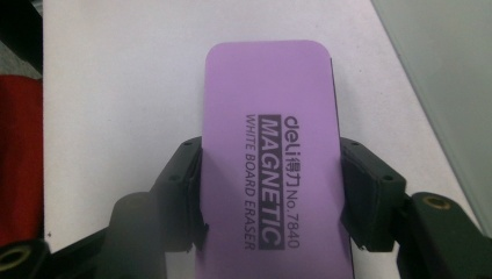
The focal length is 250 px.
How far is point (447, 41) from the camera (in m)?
0.109
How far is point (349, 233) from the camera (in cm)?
7.3
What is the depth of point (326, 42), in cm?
13.6
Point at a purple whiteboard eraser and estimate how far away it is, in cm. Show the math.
Location: (272, 194)
Edges: (203, 159), (339, 159)
Apparent span = 339 − 203 = 136 px
Physical span ≈ 4.2 cm
Depth = focal length × physical span ÷ apparent span = 250 × 4.2 ÷ 136 = 7.7 cm
